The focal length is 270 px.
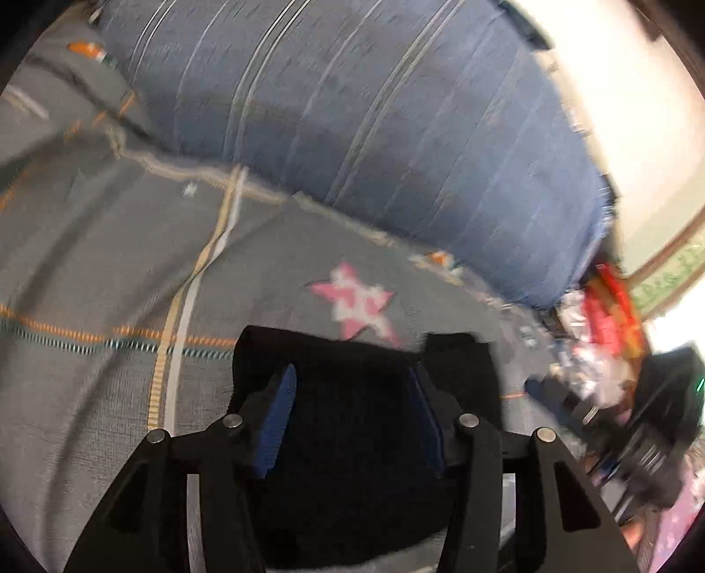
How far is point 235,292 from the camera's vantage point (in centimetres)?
20.2

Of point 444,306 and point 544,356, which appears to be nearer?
point 444,306

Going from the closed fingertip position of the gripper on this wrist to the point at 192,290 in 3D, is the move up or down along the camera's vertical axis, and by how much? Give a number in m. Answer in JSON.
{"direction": "up", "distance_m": 0.039}

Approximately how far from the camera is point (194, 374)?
15.2cm

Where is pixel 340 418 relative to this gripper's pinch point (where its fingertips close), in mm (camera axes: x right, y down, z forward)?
(-6, 41, 26)

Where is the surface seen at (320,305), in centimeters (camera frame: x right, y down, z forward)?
(-2.7, 0.8, 24.3)

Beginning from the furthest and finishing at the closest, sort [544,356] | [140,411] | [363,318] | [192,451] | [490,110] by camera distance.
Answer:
[544,356], [490,110], [363,318], [140,411], [192,451]

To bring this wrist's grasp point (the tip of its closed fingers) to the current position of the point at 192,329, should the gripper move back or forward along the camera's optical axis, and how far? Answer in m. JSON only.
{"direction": "forward", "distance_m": 0.037}

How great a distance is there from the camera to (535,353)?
1.567 feet

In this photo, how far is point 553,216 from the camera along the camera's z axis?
0.46 meters

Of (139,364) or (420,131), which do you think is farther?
(420,131)

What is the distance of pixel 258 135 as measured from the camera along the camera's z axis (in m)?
0.27

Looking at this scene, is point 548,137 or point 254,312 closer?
point 254,312

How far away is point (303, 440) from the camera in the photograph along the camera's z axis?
0.448 feet

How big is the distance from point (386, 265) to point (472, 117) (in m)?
0.26

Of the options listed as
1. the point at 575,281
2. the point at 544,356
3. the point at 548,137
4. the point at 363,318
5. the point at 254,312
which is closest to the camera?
the point at 254,312

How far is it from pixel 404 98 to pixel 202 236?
0.951 feet

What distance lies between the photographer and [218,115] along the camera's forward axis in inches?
9.35

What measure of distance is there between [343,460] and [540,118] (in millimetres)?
573

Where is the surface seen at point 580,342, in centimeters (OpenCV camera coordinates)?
(68.5, 13.6, 58.3)

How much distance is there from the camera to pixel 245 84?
0.723 feet

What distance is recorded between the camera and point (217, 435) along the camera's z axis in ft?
0.23

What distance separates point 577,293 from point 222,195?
3.281 feet

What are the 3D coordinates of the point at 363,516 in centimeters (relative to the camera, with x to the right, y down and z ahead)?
(0.8, 12.9, 12.0)

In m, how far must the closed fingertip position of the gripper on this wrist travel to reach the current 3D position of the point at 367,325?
0.13

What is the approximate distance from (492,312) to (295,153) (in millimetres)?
411

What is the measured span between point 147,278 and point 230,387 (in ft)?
0.35
